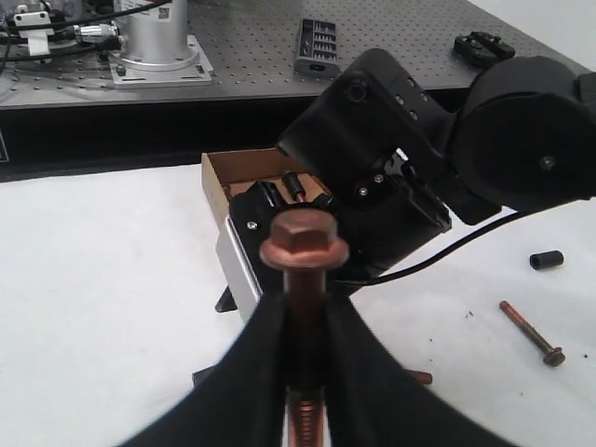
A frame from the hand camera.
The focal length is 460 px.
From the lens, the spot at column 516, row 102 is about 20.3 centimetres away.
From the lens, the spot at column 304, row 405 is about 10.9 centimetres away.
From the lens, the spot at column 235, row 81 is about 64.1 centimetres away.
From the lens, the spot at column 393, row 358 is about 8.3 centimetres away.
